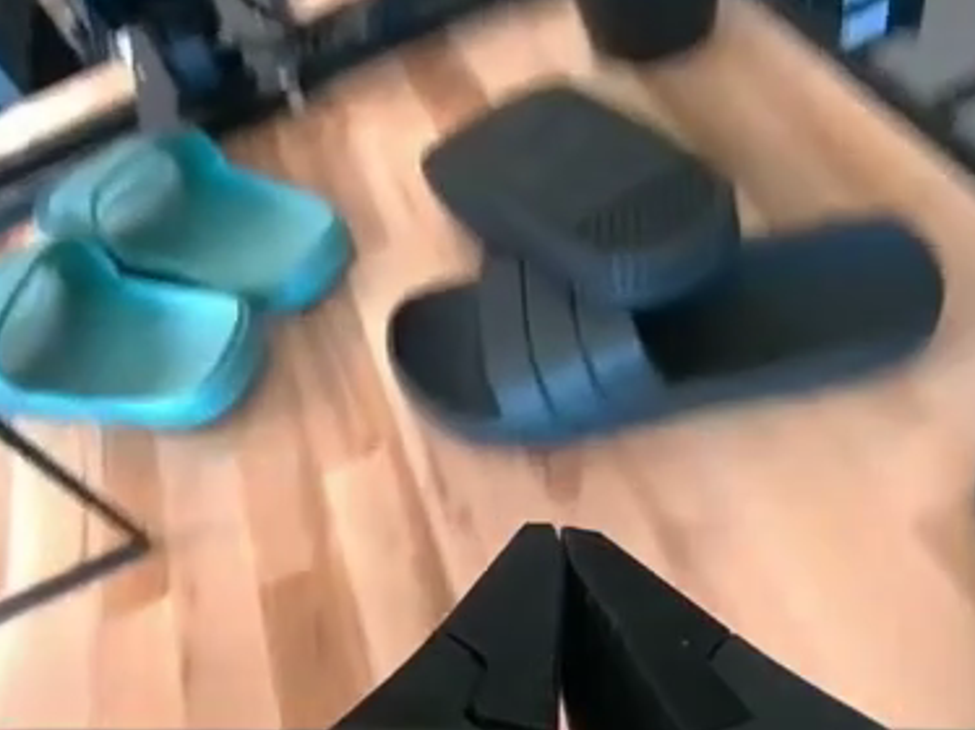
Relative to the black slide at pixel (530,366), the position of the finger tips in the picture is lower.
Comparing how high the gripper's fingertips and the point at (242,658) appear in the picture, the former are higher.
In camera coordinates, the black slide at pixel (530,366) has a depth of 37.1 centimeters.
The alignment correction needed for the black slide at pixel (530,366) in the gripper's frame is 0.5 centimeters to the right and 4.8 centimeters down.
